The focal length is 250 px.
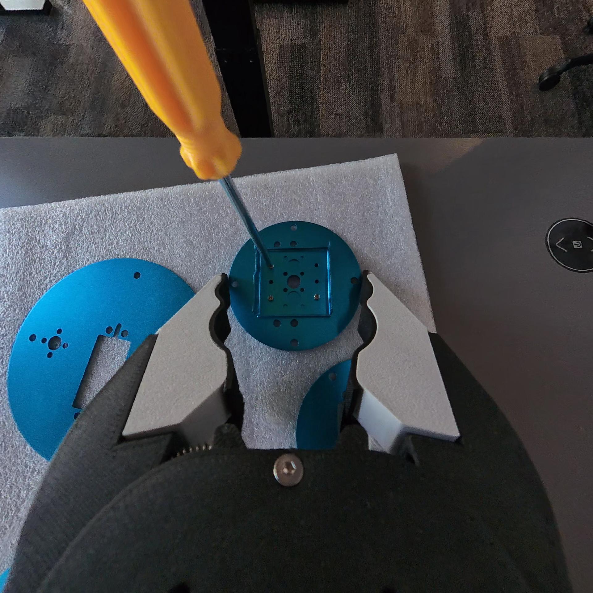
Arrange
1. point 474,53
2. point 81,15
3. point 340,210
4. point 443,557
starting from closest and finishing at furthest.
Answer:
point 443,557, point 340,210, point 474,53, point 81,15

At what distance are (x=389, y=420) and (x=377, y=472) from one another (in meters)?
0.016

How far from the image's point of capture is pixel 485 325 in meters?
0.144

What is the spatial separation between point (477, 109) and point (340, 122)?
0.553 meters

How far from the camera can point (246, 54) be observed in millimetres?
459

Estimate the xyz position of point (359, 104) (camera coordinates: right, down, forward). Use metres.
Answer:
(0.262, -0.797, 1.031)

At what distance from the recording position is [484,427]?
6.1 cm

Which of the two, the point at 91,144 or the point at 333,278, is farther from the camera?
the point at 91,144

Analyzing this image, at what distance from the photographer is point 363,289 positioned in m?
0.126

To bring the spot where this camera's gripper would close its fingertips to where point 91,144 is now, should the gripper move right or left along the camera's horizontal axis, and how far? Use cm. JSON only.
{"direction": "left", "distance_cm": 15.1}

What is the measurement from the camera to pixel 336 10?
1139 mm

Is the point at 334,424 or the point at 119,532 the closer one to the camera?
the point at 119,532

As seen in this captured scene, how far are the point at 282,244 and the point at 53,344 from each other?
0.496 feet

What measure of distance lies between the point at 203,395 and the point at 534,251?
19.7cm

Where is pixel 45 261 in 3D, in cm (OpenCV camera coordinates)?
(-16.4, -2.3, 16.3)

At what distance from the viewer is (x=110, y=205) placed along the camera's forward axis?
0.170 metres

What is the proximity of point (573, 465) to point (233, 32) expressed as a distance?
2.190 ft

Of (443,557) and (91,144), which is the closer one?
(443,557)

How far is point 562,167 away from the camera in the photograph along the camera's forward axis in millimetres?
161

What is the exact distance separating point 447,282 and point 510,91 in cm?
143.0

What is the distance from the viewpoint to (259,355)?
0.473ft

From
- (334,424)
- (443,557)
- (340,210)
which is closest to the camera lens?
(443,557)

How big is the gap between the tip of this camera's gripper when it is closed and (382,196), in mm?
76

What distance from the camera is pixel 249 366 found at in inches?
5.64

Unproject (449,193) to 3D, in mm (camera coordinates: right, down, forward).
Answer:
(100, -67, 162)

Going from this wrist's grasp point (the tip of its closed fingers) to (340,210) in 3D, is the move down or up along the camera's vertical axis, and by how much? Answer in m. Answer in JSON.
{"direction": "up", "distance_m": 0.041}

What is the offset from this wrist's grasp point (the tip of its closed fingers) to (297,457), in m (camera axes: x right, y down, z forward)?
(0.001, 0.048, -0.101)
